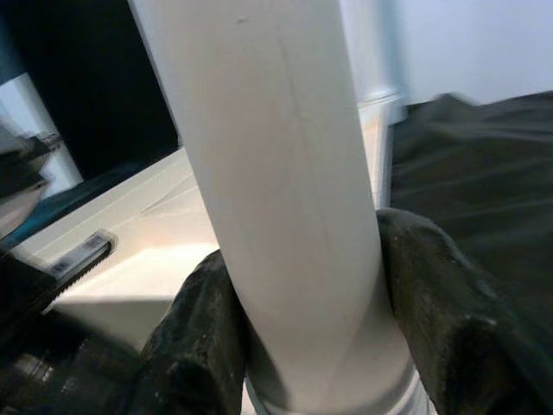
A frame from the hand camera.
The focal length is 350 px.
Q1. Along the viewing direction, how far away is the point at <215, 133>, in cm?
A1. 6.0 cm

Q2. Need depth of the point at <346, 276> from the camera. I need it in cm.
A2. 6.7 cm

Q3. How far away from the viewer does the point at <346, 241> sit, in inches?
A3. 2.6 in

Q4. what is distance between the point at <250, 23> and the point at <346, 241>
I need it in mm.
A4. 40 mm

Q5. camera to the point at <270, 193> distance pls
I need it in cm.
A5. 6.1 cm

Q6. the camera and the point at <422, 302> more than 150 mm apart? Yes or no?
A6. no

